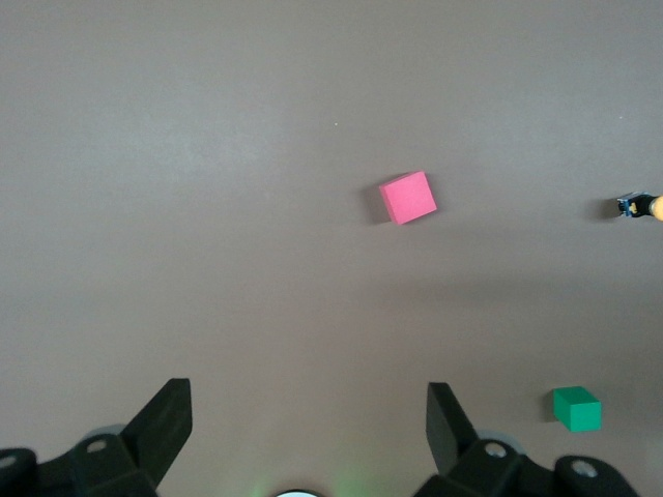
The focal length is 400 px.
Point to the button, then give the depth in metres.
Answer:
(636, 207), 0.590 metres

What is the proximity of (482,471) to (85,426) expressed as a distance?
79.5 centimetres

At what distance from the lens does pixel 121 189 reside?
0.619m

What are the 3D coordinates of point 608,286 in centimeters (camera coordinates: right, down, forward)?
(44.9, 5.5, 65.3)

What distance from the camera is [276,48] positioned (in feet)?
1.915

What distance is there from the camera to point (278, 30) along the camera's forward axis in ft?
1.900

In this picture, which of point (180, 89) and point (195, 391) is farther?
point (195, 391)

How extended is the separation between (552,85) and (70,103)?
72.1 centimetres

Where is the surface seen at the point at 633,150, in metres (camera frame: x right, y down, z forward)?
(0.461, -0.158, 0.614)

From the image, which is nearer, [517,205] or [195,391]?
[517,205]

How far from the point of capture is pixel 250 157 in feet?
2.006

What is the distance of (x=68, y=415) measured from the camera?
686 millimetres

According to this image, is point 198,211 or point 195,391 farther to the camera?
point 195,391

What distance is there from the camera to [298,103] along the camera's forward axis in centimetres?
59.8

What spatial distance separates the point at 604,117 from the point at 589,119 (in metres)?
0.022

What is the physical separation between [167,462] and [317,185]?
522 mm

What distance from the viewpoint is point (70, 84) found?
59.0 cm

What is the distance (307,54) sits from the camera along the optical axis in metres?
0.586
